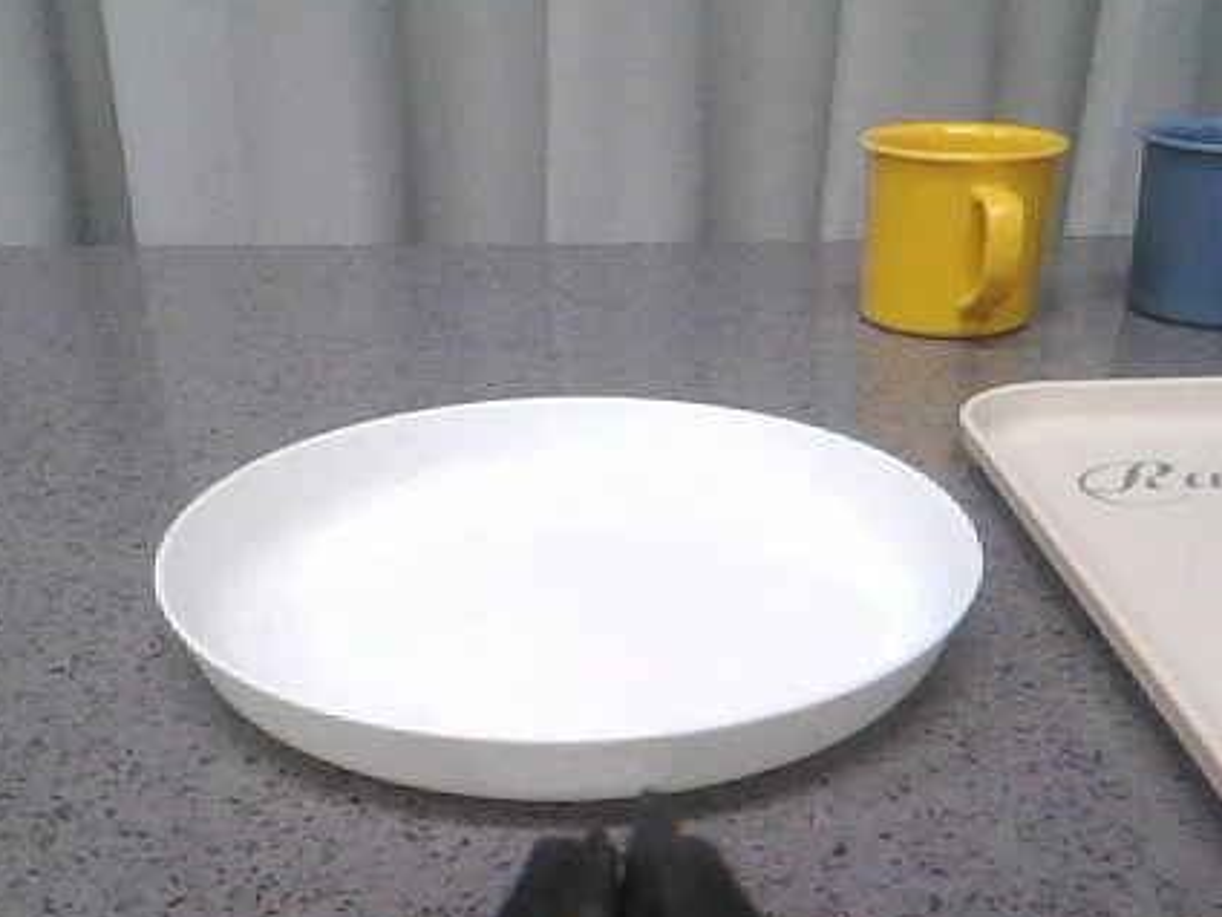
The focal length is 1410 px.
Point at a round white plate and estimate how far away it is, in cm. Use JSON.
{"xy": [569, 578], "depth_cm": 35.5}
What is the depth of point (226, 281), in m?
0.637
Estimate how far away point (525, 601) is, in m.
0.344
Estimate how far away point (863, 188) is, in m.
0.707
